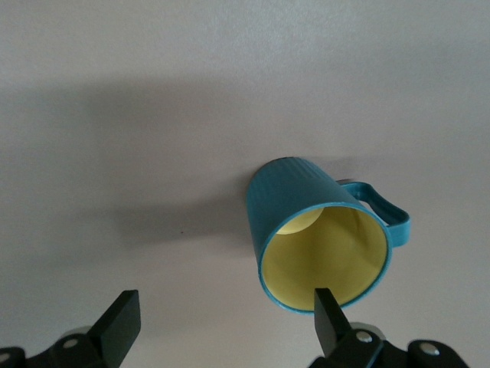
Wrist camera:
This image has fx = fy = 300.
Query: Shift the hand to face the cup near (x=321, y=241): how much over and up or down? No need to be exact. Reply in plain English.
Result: Pointing the fingers straight at the cup near (x=321, y=241) calls for a shift of 7 cm to the right and 0 cm up.
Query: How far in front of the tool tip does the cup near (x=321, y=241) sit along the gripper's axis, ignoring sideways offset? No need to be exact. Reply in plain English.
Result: The remaining forward travel before the fingers are even with the cup near (x=321, y=241) is 8 cm.
